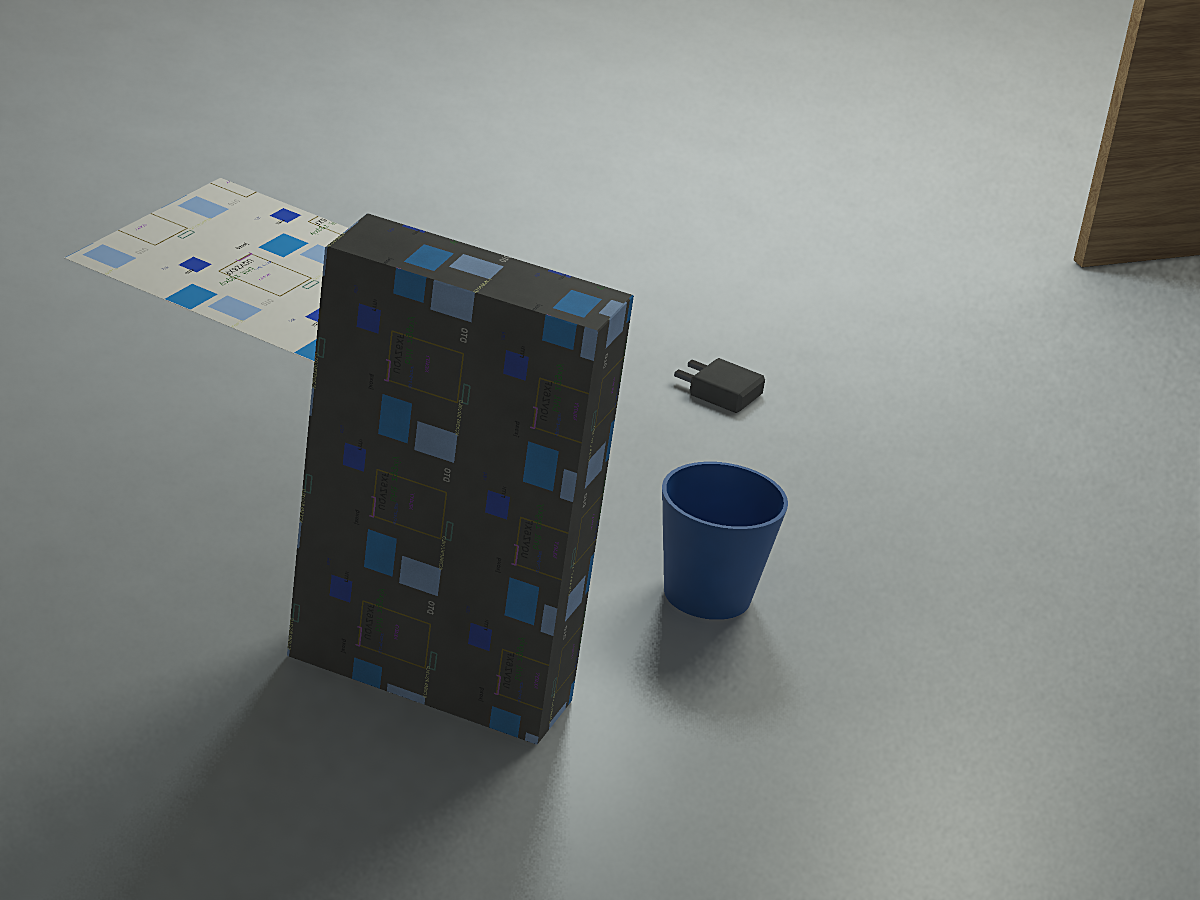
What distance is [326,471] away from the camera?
189.0cm

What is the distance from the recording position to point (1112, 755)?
1995 mm

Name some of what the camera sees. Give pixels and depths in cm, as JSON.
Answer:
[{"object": "cup", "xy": [717, 536], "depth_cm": 202.6}]

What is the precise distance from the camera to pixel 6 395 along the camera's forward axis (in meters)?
2.211

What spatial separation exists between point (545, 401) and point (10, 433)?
536 mm

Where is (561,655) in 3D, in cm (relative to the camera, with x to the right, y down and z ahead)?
(-2.5, 13.1, 190.9)

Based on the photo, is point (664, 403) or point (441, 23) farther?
point (441, 23)

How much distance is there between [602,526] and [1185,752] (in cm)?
44.6

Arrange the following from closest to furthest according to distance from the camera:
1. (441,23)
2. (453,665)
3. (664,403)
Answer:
(453,665) < (664,403) < (441,23)

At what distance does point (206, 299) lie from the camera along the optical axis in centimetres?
237.9

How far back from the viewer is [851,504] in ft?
7.330

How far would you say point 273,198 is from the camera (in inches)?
100.45

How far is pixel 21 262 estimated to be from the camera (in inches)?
94.22

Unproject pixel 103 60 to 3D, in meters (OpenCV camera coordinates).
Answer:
(-0.458, -0.359, 2.752)

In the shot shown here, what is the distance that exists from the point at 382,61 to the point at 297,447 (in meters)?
0.731

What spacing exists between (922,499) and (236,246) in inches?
24.34

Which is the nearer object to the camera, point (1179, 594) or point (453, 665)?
point (453, 665)

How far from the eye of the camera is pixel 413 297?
5.932 feet
